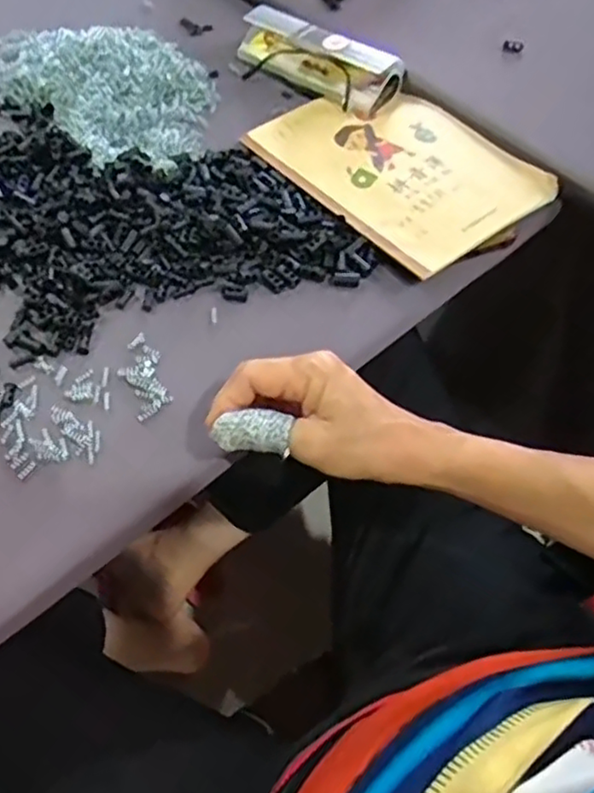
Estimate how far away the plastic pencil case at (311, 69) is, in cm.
57.7
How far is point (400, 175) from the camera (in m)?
0.524
